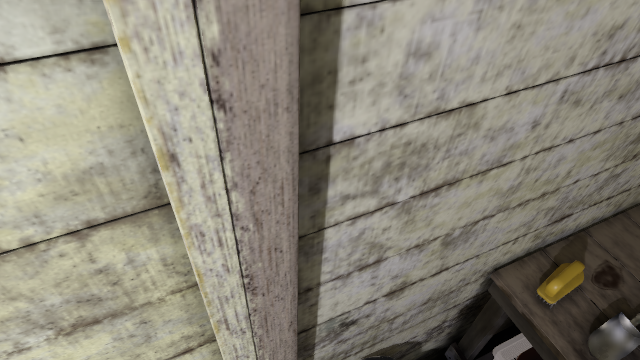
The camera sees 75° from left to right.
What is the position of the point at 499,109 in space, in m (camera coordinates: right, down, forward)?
(0.264, -0.104, 0.620)

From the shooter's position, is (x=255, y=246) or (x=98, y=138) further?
(x=255, y=246)

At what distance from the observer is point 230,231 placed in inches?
16.55

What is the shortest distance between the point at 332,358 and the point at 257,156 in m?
0.86

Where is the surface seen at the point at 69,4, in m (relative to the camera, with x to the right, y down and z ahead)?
(-0.156, -0.109, 0.262)

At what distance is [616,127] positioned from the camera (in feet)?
2.80

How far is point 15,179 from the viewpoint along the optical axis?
1.069 ft

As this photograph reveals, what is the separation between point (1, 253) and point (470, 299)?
119.0 centimetres

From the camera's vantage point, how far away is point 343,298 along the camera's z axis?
848 mm

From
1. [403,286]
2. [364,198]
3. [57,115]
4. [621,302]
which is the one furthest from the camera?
[621,302]

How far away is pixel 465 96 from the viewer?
22.19 inches

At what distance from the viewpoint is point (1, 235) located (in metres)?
0.35

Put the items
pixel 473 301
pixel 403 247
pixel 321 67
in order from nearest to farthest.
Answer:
1. pixel 321 67
2. pixel 403 247
3. pixel 473 301

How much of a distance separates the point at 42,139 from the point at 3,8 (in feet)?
0.32

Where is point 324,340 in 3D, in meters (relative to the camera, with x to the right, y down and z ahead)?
(0.010, 0.367, 0.962)

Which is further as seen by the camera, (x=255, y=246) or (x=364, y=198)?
(x=364, y=198)

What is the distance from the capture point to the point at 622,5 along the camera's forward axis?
0.58m

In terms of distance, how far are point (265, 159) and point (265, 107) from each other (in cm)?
5.6

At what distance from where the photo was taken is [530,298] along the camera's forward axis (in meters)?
1.08

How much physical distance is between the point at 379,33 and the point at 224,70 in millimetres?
197

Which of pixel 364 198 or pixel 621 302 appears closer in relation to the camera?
pixel 364 198

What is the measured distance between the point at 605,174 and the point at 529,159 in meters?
0.39

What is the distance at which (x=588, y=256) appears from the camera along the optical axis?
3.868 feet
